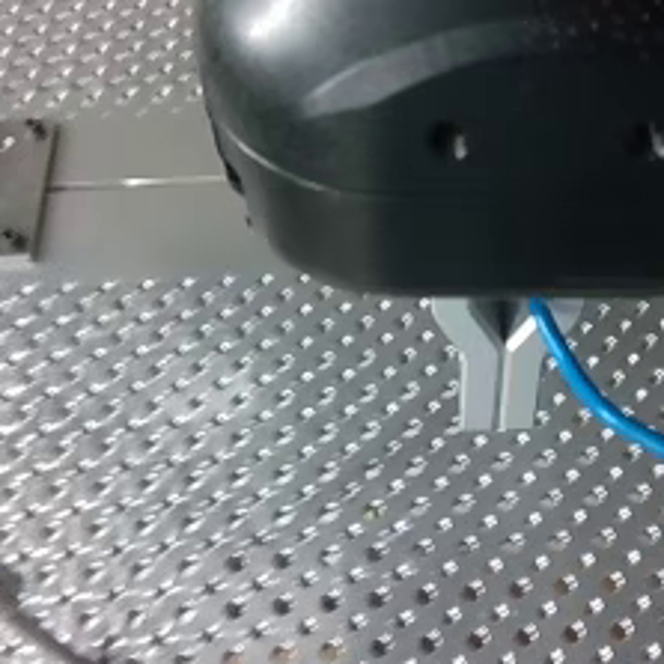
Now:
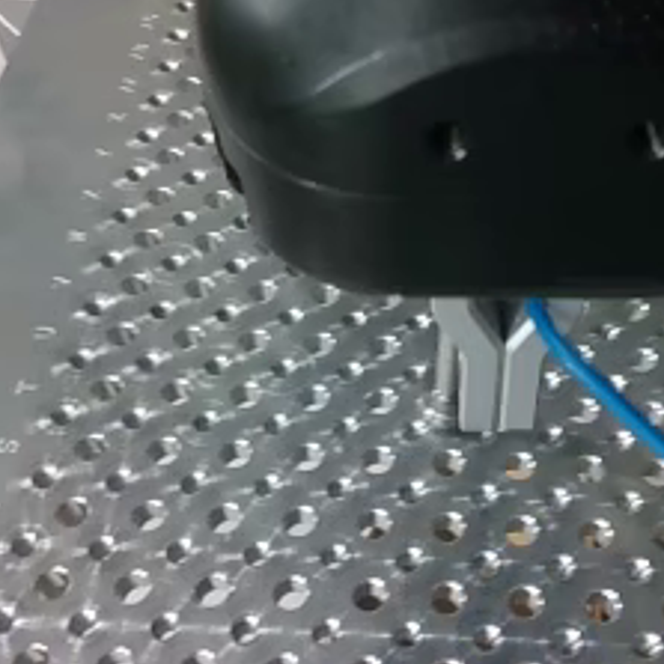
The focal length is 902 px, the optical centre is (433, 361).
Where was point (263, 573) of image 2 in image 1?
out of view
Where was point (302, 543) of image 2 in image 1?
out of view
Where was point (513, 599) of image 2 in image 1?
out of view
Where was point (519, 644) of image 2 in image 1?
out of view
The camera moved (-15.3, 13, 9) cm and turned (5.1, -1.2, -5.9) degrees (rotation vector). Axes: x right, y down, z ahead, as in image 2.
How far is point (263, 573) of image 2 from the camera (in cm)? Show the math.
Same point in image 1: out of view, so can't triangulate
Depth by eye ≈ 23.6 cm
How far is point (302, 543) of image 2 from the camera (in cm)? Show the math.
Same point in image 1: out of view, so can't triangulate
Depth by eye ≈ 24.1 cm
